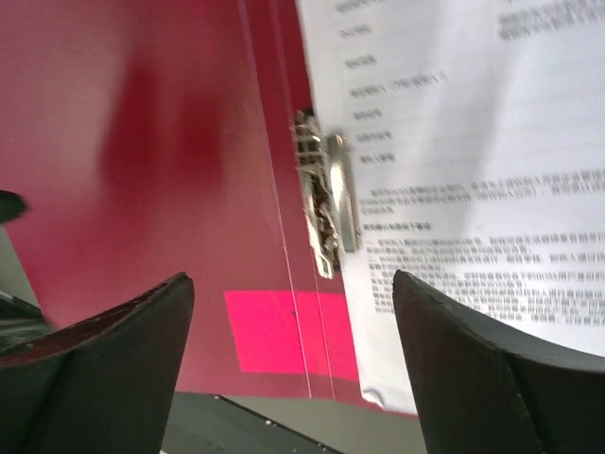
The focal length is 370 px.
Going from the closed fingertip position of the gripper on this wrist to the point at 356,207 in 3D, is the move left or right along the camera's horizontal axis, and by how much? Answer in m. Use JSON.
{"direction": "right", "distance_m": 0.035}

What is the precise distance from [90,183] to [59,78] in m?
0.077

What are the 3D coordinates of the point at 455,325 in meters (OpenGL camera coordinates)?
(0.039, -0.024, -0.093)

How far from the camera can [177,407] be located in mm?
358

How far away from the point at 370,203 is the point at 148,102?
0.159 m

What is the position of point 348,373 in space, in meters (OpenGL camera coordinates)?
(0.032, -0.101, -0.261)

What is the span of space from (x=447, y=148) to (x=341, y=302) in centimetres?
11.5

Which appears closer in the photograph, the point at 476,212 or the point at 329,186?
the point at 476,212

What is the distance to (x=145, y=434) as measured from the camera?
0.334 feet

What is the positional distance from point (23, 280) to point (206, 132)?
0.304 meters

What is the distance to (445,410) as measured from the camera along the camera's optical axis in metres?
0.098

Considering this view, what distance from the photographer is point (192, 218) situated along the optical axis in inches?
10.43

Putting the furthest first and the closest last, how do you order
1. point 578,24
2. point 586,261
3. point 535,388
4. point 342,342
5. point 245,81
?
point 342,342
point 245,81
point 586,261
point 578,24
point 535,388

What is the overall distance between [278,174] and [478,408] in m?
0.172

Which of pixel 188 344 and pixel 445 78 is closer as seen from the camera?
pixel 445 78

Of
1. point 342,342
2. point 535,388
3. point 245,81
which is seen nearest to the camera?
point 535,388

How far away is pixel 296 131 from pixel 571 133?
0.437 ft

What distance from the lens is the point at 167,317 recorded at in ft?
0.389

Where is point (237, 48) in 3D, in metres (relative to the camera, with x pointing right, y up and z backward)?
(-0.037, 0.103, -0.208)

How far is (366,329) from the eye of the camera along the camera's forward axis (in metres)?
0.240

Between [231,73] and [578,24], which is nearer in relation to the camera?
[578,24]

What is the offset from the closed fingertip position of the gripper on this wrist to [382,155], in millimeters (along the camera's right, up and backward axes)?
(46, 60, -48)

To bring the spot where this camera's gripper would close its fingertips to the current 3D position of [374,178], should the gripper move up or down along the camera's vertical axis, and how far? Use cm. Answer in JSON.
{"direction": "up", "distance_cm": 4.9}

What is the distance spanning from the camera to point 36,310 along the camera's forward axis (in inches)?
15.81

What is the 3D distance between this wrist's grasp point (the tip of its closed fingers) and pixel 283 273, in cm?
10.5

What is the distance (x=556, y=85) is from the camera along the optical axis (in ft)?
0.518

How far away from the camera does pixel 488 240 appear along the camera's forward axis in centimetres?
19.1
